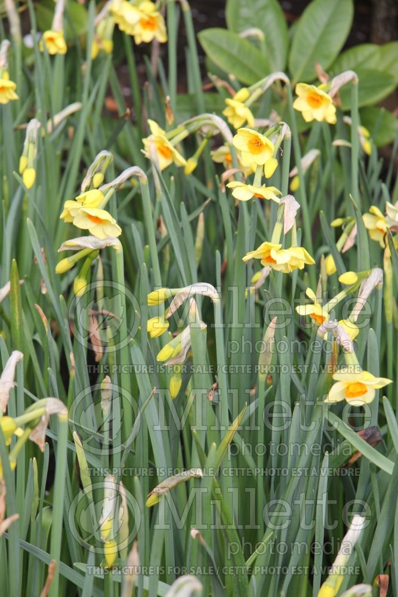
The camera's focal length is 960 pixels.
**How long is the orange-centered flower at (355,386), in millimetres? Number only.**
39

**Can you estimate how far the orange-centered flower at (355,386) is from the broad glossy green leaf at (234,55), in millimetres? Number only.**
521

**open gripper how much for the broad glossy green leaf at (234,55), in millimetres? Number only.**
40

**Where along the depth axis is the broad glossy green leaf at (234,55), counting from the camera, in millimetres? Number only.**
1019

